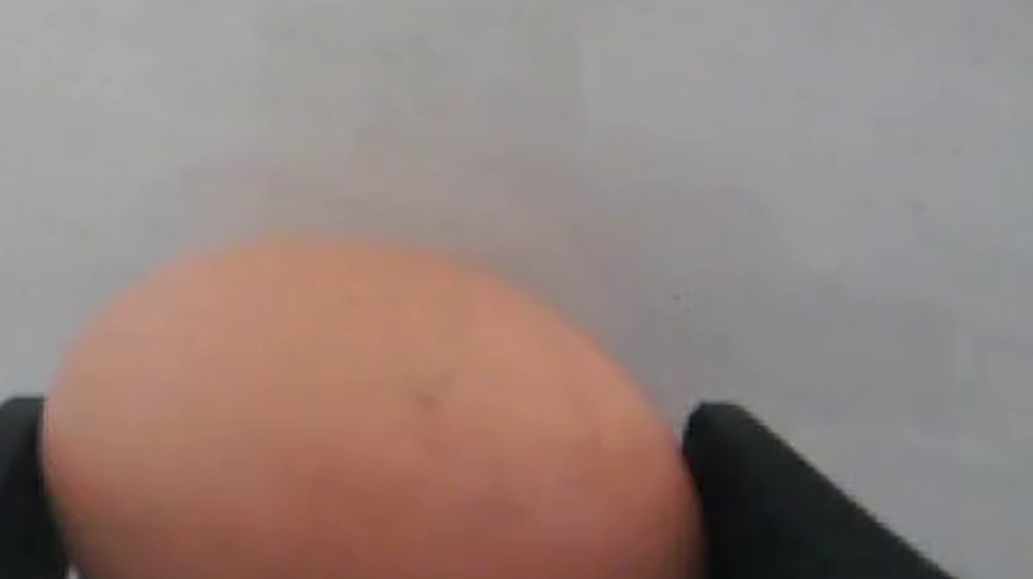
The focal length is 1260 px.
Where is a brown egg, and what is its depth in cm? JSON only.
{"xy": [360, 488], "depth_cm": 9.2}
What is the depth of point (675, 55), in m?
0.133
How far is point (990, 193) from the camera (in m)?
0.131
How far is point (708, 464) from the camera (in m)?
0.106
